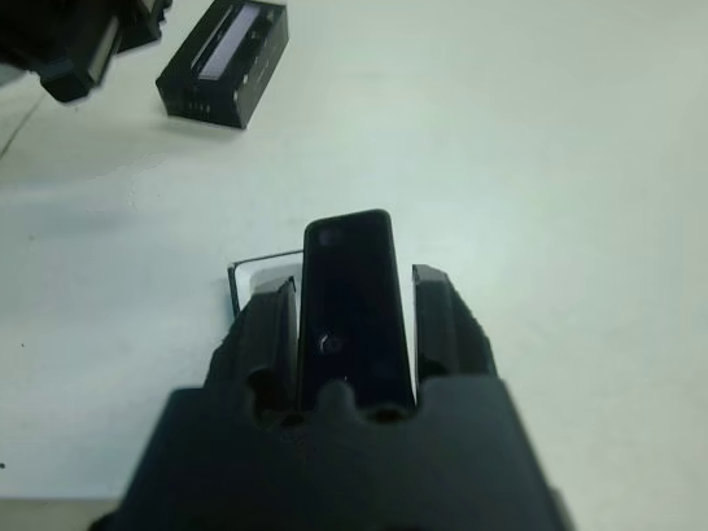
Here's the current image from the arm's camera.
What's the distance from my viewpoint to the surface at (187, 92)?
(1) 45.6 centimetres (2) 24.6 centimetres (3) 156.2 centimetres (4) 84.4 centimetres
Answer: (2) 24.6 centimetres
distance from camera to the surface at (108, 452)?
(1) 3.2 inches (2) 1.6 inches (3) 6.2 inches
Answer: (3) 6.2 inches
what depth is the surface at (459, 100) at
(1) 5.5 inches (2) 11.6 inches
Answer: (2) 11.6 inches
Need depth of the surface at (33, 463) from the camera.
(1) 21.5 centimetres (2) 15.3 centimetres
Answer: (2) 15.3 centimetres
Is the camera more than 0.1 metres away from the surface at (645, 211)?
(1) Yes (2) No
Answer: (1) Yes
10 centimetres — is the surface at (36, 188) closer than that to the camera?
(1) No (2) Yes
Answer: (1) No
